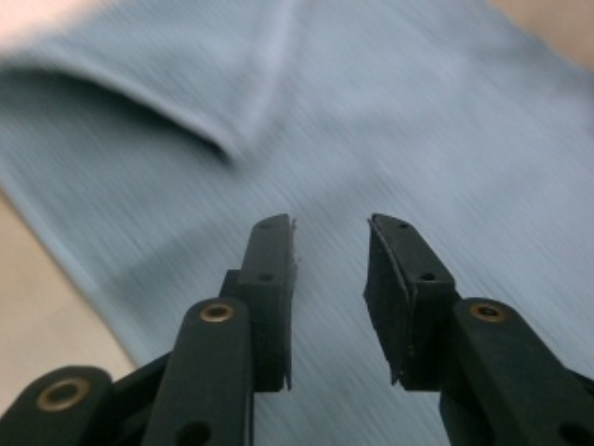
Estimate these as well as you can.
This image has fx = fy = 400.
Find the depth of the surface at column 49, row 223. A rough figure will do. It's about 13 cm away.
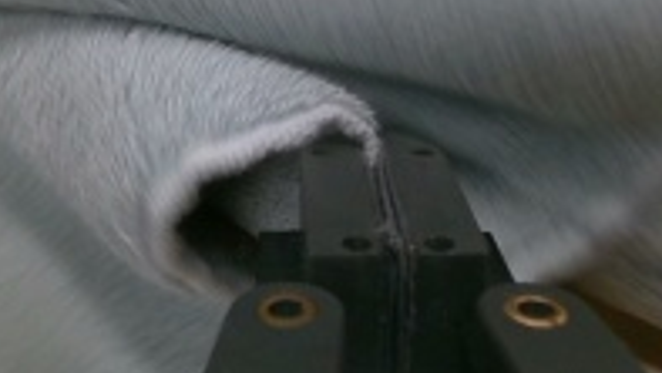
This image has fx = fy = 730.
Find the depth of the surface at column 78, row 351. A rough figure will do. It's about 16 cm away.
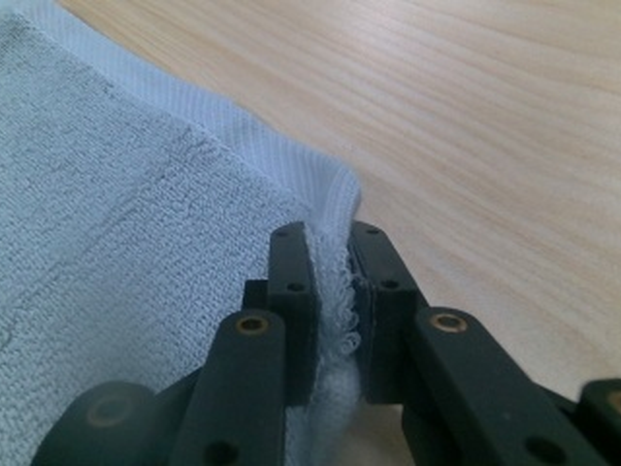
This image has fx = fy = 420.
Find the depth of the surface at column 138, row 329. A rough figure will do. It's about 10 cm away.
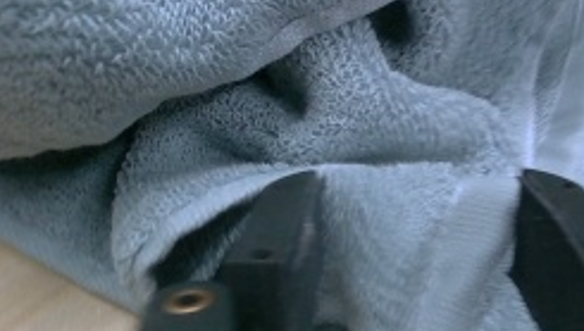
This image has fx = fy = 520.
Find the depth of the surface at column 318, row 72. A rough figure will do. It's about 10 cm away.
